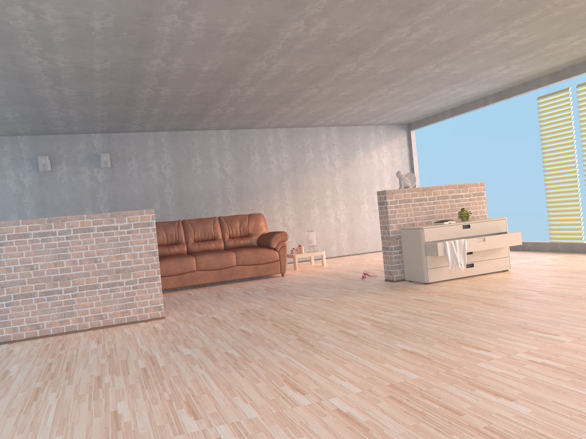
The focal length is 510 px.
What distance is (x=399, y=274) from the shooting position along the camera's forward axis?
5804mm

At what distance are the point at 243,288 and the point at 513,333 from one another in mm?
3825

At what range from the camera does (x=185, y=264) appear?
6.81 metres

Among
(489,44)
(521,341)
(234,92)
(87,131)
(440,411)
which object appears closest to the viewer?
(440,411)

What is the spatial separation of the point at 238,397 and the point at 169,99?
4.72 m

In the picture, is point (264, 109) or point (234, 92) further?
point (264, 109)

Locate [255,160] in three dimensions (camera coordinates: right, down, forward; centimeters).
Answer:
(-67, -106, 905)

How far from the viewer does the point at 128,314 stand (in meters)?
4.74

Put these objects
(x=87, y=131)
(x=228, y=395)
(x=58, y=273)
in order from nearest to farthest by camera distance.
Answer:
(x=228, y=395) → (x=58, y=273) → (x=87, y=131)

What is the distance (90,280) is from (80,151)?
405cm

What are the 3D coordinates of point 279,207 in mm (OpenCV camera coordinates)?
(-243, -223, 9182)

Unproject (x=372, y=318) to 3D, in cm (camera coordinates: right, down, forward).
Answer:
(63, 78, 400)

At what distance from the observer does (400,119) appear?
31.1 feet

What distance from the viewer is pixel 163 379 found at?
9.55ft

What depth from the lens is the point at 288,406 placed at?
232 cm

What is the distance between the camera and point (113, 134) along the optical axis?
26.9 feet

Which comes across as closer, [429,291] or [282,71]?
[429,291]

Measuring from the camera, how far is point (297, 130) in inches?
368

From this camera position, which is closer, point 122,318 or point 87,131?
point 122,318

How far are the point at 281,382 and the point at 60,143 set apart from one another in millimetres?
6670

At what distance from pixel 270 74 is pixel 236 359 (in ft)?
11.7

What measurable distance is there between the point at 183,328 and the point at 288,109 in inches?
170

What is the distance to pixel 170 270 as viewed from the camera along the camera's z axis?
265 inches
